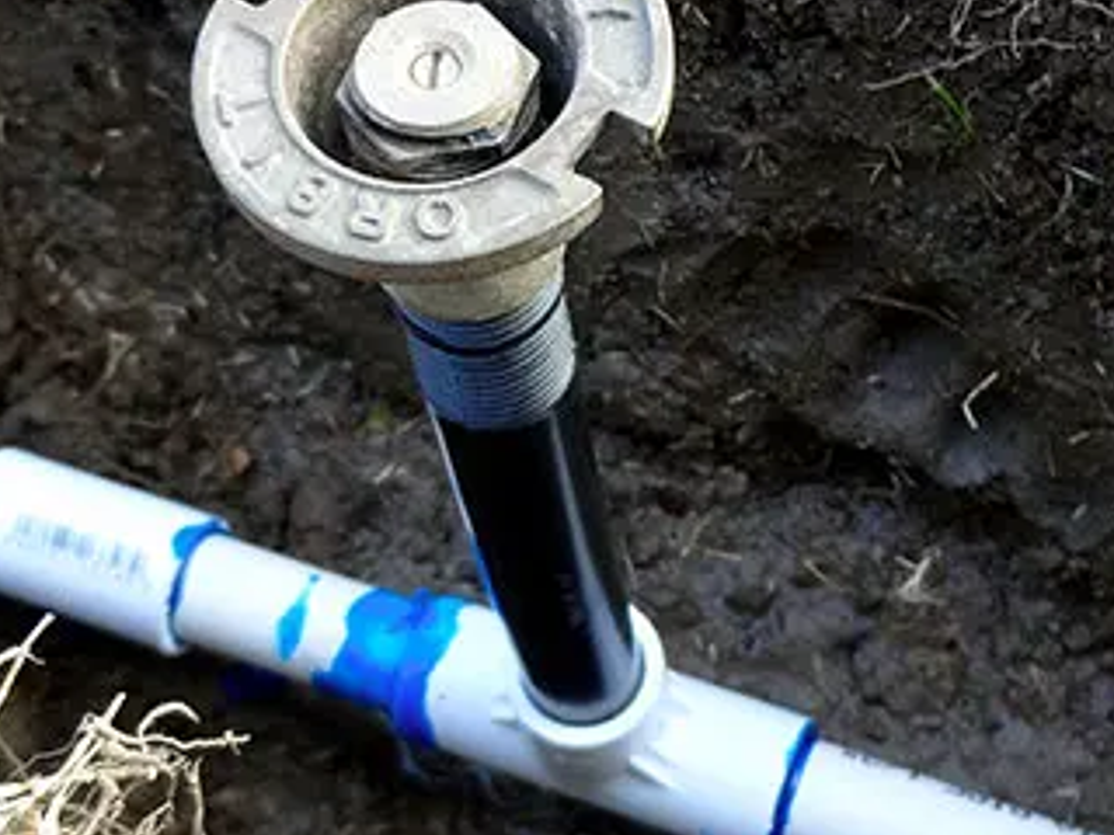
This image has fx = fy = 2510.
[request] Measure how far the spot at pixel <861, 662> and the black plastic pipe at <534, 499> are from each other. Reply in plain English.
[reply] The distance is about 0.161m.
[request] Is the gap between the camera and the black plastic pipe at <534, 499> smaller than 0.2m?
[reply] No
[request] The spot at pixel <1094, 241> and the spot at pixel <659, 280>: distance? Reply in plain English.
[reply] Around 0.090m.
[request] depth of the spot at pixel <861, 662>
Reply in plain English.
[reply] Roughly 0.530m from the viewpoint.
